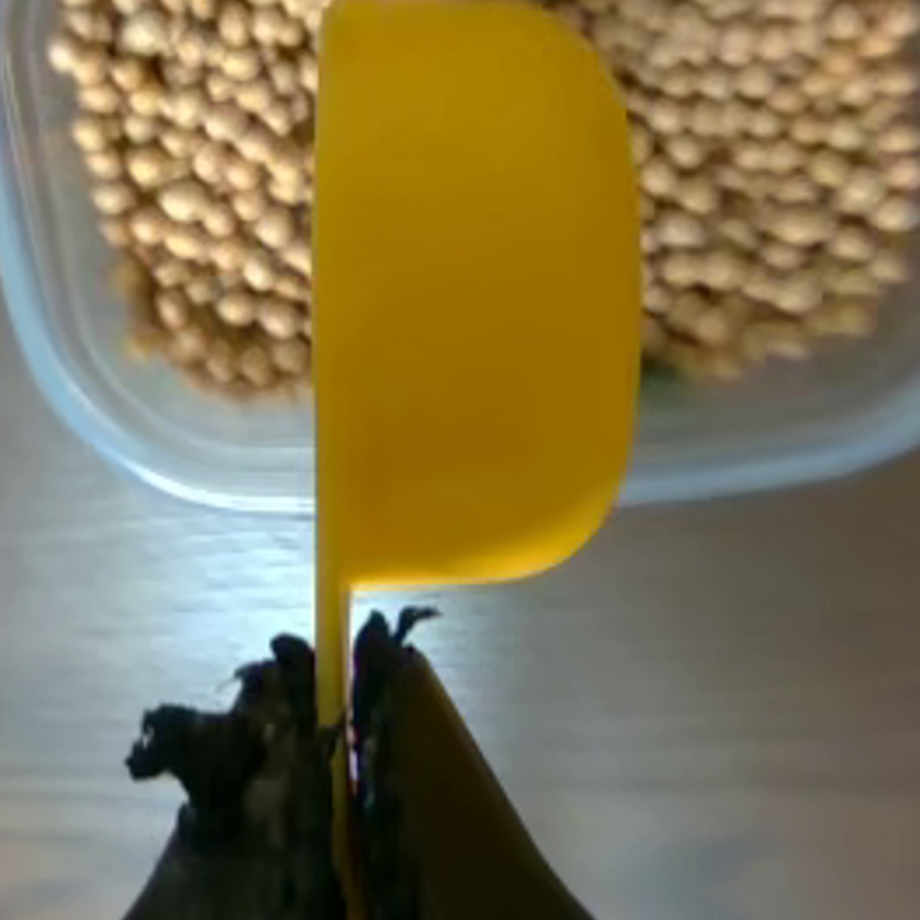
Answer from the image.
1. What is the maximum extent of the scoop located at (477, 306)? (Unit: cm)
5.6 centimetres
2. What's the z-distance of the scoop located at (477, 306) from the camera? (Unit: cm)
10.1 centimetres
